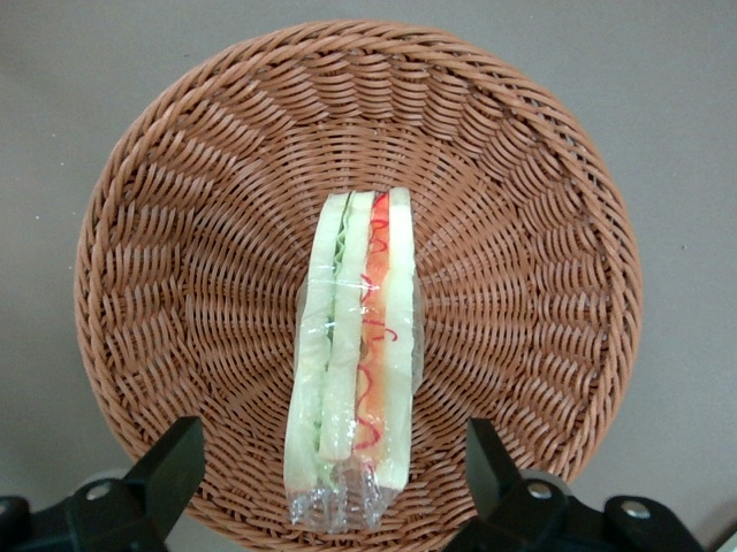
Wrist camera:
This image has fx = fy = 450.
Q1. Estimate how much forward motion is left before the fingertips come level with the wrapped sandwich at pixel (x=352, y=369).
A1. I'd say 2.0 centimetres.

